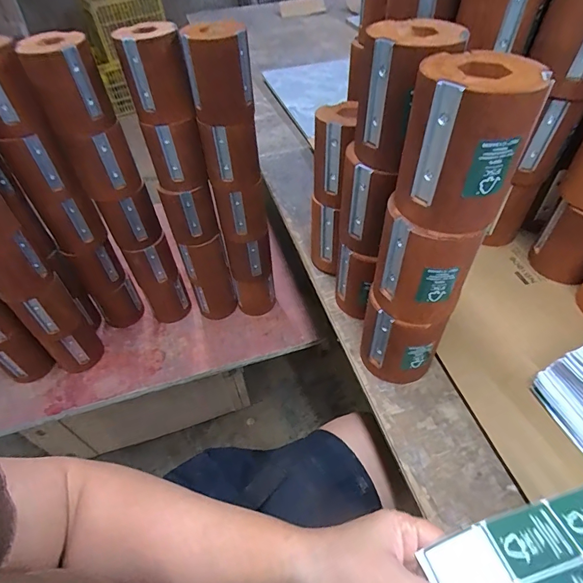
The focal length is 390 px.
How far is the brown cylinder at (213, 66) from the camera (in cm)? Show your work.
Edges: (212, 21), (225, 125)
Real size ≈ 13.8 cm
Apparent size = sqrt((225 - 212)^2 + (125 - 21)^2) = 105 px
Depth = focal length * real size / apparent size = 390 * 13.8 / 105 = 51.3 cm
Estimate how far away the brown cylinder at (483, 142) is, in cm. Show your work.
Edges: (490, 50), (454, 233)
Real size ≈ 13.4 cm
Apparent size = sqrt((490 - 454)^2 + (233 - 50)^2) = 187 px
Depth = focal length * real size / apparent size = 390 * 13.4 / 187 = 27.9 cm
